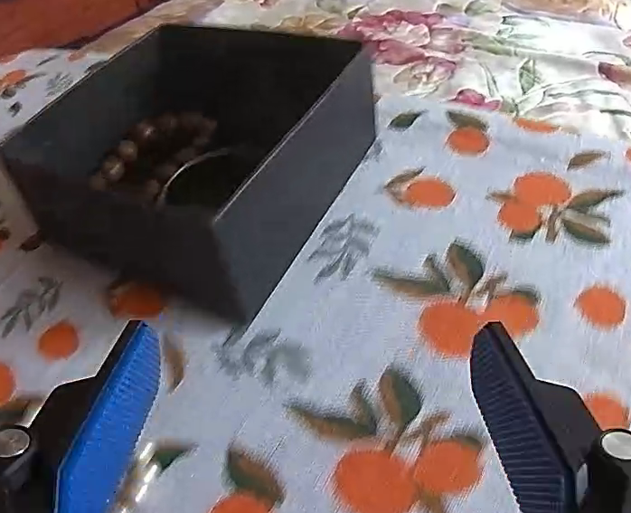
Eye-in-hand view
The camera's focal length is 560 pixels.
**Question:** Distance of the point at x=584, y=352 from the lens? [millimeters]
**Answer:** 181 mm from the camera.

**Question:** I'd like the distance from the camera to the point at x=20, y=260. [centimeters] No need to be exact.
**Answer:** 25 cm.

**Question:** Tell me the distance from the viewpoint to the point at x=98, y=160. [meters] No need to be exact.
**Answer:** Roughly 0.27 m.

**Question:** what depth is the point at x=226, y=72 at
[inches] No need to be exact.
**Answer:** Roughly 11 in.

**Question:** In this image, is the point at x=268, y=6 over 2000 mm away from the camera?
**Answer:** no

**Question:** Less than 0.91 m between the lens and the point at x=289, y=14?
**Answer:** no

